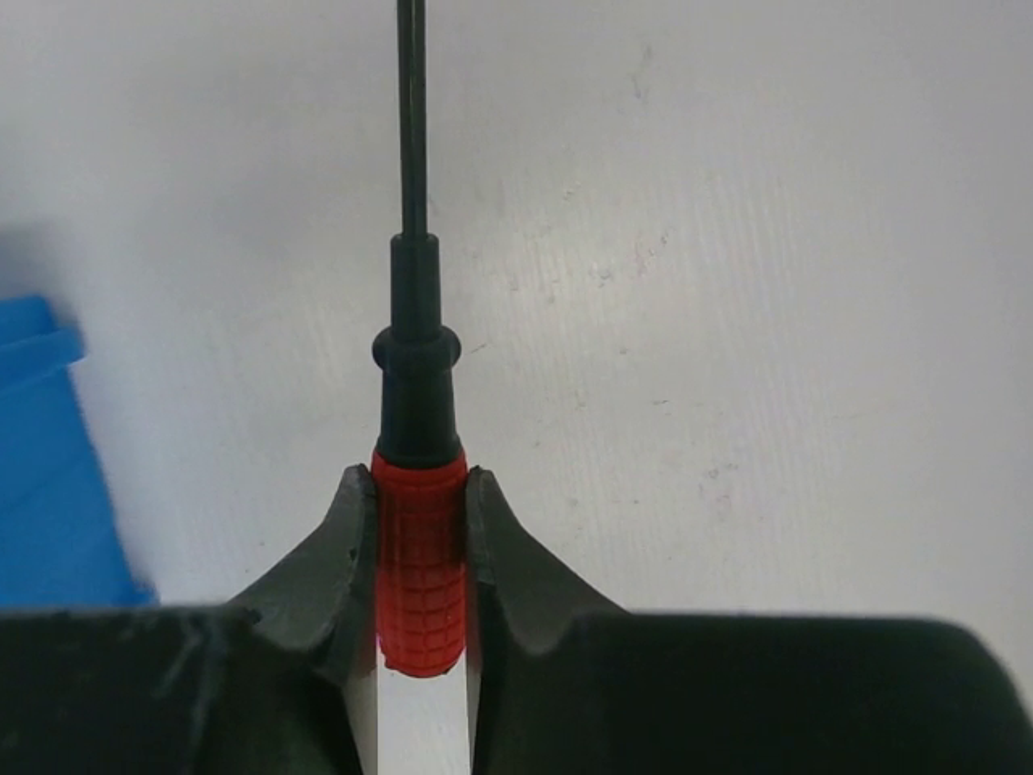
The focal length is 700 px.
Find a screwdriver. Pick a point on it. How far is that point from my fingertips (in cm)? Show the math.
Where the fingertips would meet: pixel (427, 477), depth ≈ 14.9 cm
Screwdriver: pixel (420, 456), depth ≈ 12.3 cm
Ahead = object depth - fingertip depth = 12.3 - 14.9 = -2.6 cm
Right of the fingertips ≈ -0.1 cm
Down from the fingertips ≈ -0.7 cm
Distance = sqrt(ahead^2 + right^2 + down^2) = sqrt((-2.6)^2 + (-0.1)^2 + (-0.7)^2) = 2.7 cm
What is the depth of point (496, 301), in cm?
31.3
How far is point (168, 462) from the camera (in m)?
0.330
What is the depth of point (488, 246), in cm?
30.7
